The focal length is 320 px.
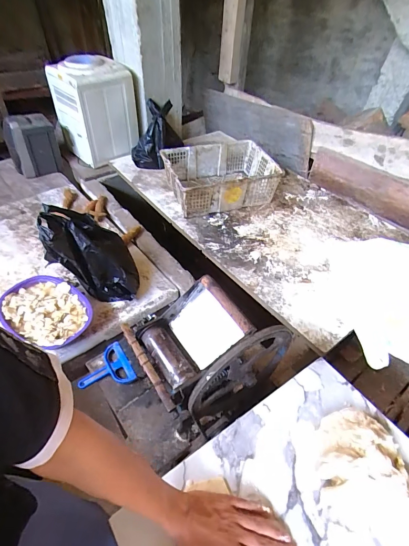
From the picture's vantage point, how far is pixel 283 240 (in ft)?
4.29

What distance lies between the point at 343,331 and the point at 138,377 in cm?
64.8

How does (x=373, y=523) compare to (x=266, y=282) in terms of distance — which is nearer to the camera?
(x=373, y=523)

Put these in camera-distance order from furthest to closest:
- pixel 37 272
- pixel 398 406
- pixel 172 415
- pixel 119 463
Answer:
pixel 37 272
pixel 398 406
pixel 172 415
pixel 119 463

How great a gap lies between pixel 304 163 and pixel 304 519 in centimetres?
164.5

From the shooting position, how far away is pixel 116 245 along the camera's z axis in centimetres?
105.2

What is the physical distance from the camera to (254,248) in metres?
1.26

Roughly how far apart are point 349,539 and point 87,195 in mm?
1518

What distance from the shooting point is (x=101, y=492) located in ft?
1.16

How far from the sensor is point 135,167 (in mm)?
1632

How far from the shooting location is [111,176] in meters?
1.60

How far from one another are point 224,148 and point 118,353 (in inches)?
45.72

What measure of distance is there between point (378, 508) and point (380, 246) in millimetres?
856

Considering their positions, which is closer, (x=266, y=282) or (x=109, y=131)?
(x=266, y=282)

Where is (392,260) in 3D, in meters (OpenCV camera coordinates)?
(0.640, -0.042, 1.078)

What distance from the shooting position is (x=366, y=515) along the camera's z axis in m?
0.48

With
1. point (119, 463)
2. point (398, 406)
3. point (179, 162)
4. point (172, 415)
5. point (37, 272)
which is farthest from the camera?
point (179, 162)

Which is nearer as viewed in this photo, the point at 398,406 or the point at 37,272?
the point at 398,406

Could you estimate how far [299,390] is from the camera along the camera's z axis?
639 mm

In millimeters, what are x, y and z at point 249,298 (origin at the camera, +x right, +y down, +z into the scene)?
(157, 89, 1105)

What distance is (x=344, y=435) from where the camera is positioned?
1.777 ft

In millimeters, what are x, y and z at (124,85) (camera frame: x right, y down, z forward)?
(-345, -805, 1361)

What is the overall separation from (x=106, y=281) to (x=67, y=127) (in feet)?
3.30
